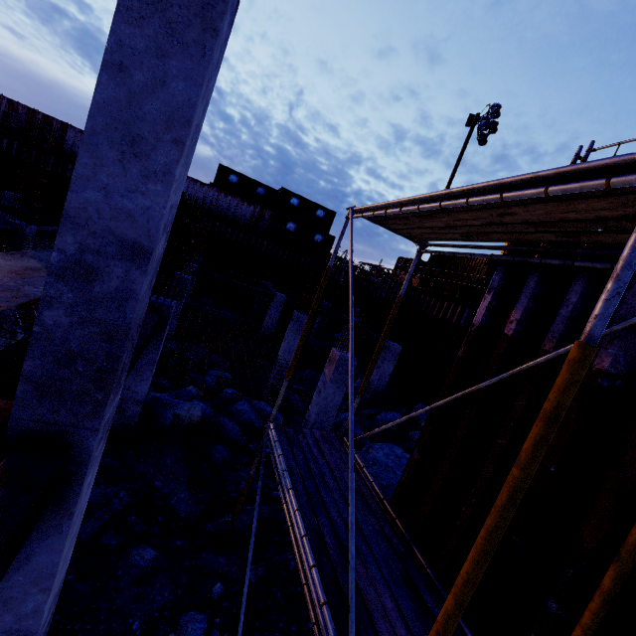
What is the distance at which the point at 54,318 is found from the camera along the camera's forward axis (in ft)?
7.74

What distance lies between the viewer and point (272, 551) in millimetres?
6082

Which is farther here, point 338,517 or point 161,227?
point 338,517

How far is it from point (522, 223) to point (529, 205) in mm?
523

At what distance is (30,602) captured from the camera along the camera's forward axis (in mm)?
2826

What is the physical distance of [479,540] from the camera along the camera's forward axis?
1771 millimetres

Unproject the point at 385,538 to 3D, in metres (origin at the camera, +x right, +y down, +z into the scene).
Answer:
(0.85, 2.80, 4.04)

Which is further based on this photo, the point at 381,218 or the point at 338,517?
the point at 381,218

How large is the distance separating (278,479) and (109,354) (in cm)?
310

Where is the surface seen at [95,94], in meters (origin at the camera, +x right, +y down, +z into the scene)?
(-1.48, -1.49, 2.12)

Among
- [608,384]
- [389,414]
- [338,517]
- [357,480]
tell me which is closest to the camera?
[608,384]

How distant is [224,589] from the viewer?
479cm

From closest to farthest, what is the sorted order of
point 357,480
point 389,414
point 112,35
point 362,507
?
1. point 112,35
2. point 362,507
3. point 357,480
4. point 389,414

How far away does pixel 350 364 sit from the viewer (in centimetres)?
358

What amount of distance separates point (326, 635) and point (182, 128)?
13.9 feet

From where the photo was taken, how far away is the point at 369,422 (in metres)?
12.7

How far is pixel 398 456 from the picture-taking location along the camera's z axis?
924 cm

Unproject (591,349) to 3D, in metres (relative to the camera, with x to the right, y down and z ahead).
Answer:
(1.36, 0.16, 1.58)

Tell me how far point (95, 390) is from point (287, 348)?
11190 mm

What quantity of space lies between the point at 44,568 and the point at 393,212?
491 centimetres

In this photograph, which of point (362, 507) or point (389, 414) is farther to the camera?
point (389, 414)

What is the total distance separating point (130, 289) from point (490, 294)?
4113 mm

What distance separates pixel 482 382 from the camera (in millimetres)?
3928
